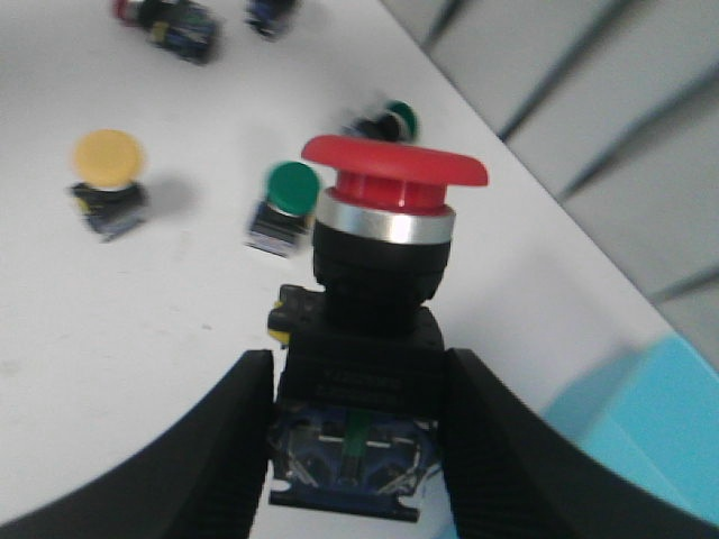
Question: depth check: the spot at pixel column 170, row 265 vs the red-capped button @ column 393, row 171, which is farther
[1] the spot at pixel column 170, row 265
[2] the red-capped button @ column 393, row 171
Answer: [1] the spot at pixel column 170, row 265

